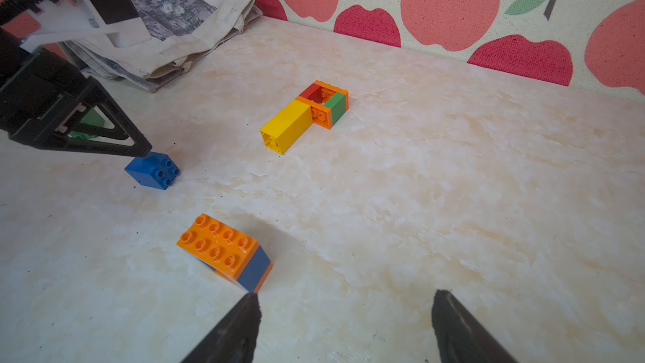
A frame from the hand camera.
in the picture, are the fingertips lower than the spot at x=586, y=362 No.
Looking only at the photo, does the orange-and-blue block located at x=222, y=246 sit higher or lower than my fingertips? The orange-and-blue block located at x=222, y=246 is higher in the photo.
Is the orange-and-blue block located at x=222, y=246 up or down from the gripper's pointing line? It's down in the gripper's frame.
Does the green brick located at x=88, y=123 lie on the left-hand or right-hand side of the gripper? Left, that's it.
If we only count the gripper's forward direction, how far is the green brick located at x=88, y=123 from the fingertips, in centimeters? Still 12.6 cm.
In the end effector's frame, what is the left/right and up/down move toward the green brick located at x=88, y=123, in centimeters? Shift 21.1 cm left and 3.2 cm up.
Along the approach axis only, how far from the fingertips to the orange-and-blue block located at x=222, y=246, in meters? 0.093 m from the fingertips.
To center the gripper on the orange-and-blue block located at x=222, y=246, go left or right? I'd say left.
